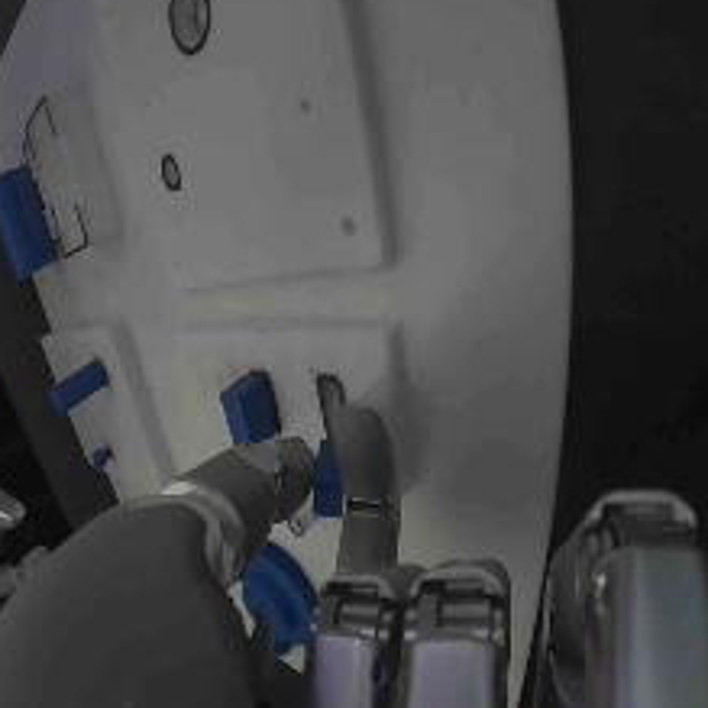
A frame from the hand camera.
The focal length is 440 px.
Can you estimate how far the spot at pixel <198, 59> is from the spot at pixel <295, 189>?
(a) 5.3 cm
(b) 2.9 cm
(c) 9.6 cm
(d) 1.6 cm

a

Checking: how far is the spot at pixel <586, 147> from my camera right now?
(a) 20.9 cm
(b) 43.0 cm
(c) 10.2 cm

c

Need depth of the spot at pixel <21, 408> from the camera.
(a) 47.0 cm
(b) 92.3 cm

a

what is distance between the spot at pixel <21, 408> and the spot at pixel <189, 182>
(a) 25.1 cm
(b) 48.9 cm
(c) 95.2 cm
(d) 12.9 cm

b

How far do you reckon the spot at pixel <431, 431> is from the spot at pixel <586, 147>?
(a) 8.5 cm
(b) 5.9 cm
(c) 12.1 cm

a

farther from camera: the spot at pixel <11, 373> or the spot at pixel <189, 182>?
(a) the spot at pixel <189, 182>
(b) the spot at pixel <11, 373>

b

From where this photo was taken, how far away is the spot at pixel <431, 431>?
(a) 7.5 cm
(b) 14.8 cm
(c) 3.8 cm

b

